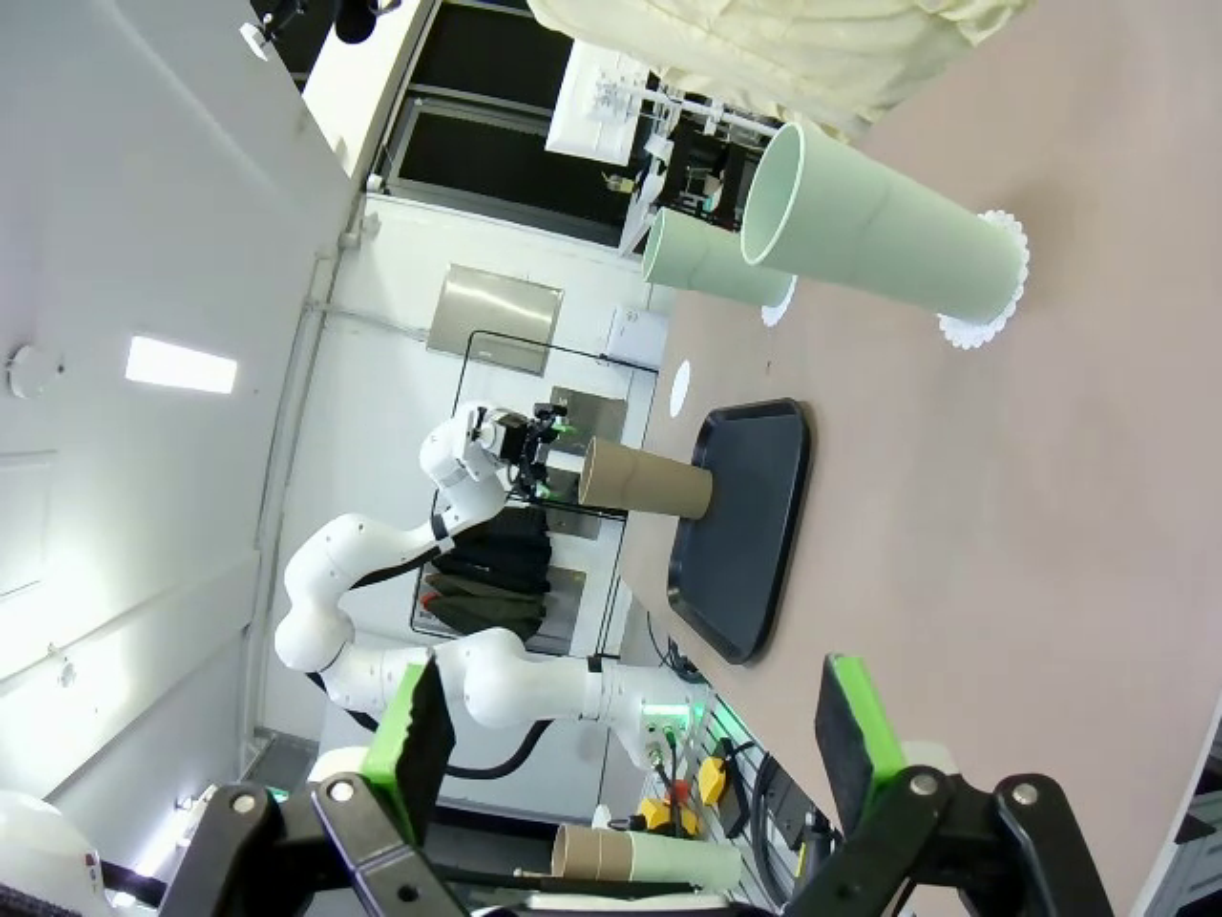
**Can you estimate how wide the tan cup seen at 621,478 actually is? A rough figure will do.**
roughly 70mm

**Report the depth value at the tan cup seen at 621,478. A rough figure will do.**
roughly 830mm

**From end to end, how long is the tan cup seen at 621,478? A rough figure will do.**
roughly 164mm

